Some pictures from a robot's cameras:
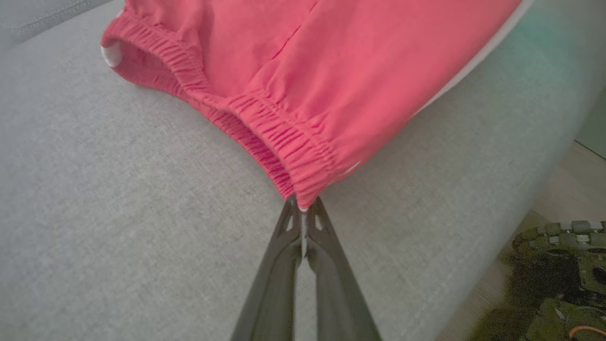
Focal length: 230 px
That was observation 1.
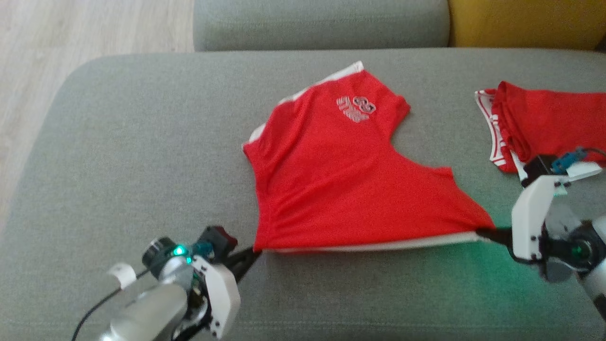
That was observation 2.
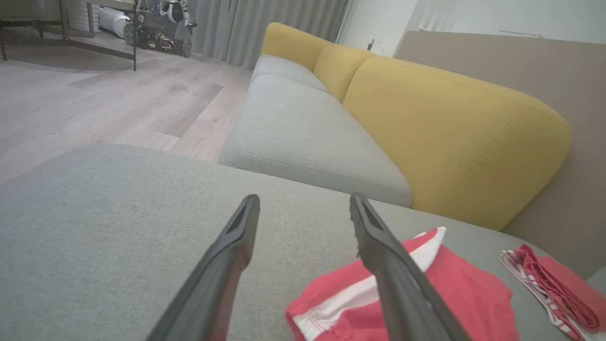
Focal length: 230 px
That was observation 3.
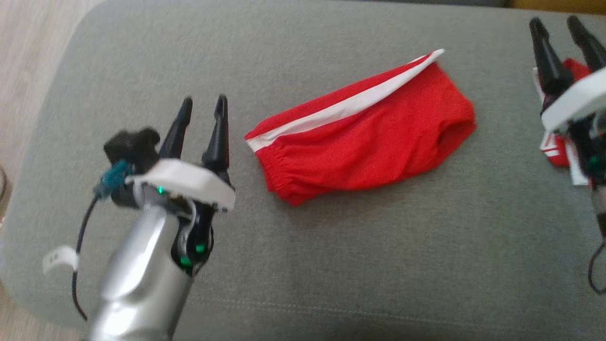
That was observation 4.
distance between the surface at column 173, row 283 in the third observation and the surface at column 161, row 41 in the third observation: 319.1 centimeters.
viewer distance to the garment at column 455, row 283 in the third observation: 28.9 centimeters.
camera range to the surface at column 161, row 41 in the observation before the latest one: 251.5 centimeters.
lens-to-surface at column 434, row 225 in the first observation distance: 14.5 centimeters.
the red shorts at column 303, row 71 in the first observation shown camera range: 12.5 centimeters.
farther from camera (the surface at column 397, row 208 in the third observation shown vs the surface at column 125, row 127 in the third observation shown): The surface at column 125, row 127 in the third observation shown.
